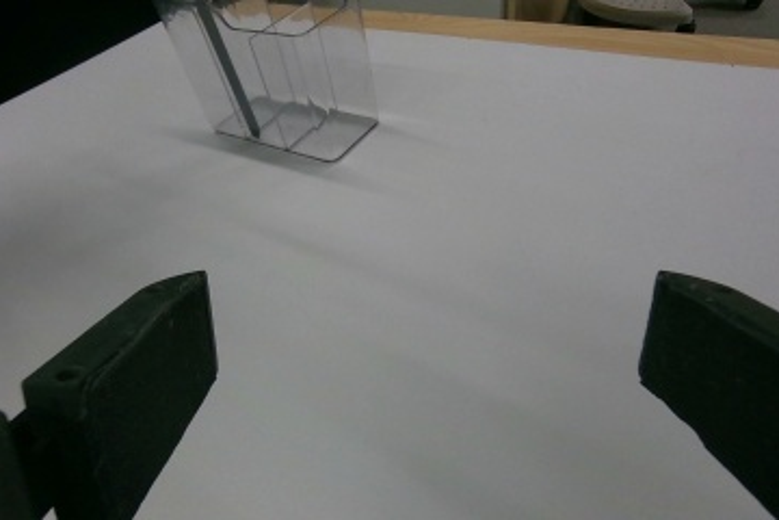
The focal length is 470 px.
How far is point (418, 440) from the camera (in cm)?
18.0
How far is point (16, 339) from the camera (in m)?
0.248
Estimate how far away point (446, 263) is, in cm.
24.1
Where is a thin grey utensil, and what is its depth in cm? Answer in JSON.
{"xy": [234, 87], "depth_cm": 31.5}
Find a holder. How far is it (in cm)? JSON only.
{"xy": [297, 66], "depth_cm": 26.9}
